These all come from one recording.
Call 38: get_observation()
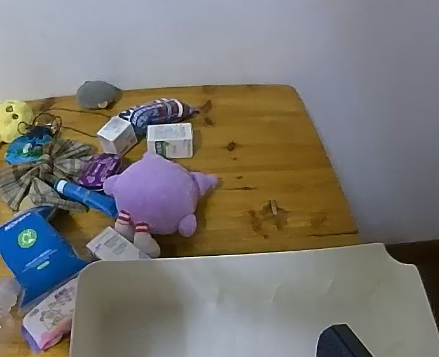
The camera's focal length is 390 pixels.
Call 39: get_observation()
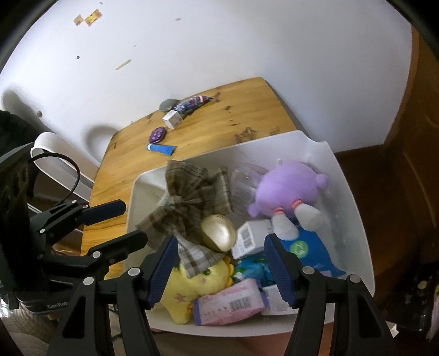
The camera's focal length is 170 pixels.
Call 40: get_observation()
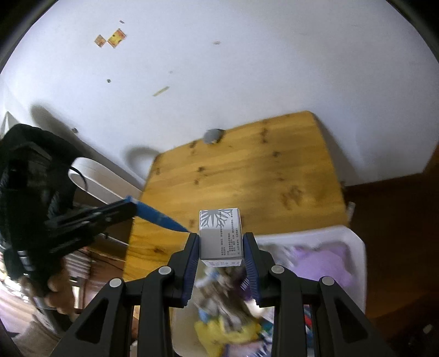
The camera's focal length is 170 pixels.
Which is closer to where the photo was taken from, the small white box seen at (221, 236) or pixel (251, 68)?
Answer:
The small white box seen at (221, 236)
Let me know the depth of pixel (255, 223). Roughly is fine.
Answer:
37cm
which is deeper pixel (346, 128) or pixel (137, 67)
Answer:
Pixel (346, 128)
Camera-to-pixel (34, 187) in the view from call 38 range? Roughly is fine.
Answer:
48cm
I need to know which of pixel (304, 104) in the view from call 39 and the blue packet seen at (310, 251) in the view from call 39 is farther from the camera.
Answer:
Pixel (304, 104) in the view from call 39
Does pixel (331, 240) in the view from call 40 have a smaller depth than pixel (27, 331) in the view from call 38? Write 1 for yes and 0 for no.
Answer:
1
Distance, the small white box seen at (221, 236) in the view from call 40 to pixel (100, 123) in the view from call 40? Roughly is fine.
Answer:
79cm
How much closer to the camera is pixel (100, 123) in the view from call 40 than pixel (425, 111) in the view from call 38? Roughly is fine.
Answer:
23cm
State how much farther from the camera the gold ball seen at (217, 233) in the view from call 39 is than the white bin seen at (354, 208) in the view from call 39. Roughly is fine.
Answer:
7cm
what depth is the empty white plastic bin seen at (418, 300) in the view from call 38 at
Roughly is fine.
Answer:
33cm
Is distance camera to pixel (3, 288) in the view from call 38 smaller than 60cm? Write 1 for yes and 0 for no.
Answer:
1
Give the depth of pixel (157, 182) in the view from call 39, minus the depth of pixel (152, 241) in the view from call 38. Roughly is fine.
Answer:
-14cm
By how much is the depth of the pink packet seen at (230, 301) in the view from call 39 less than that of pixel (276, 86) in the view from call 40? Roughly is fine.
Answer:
25cm
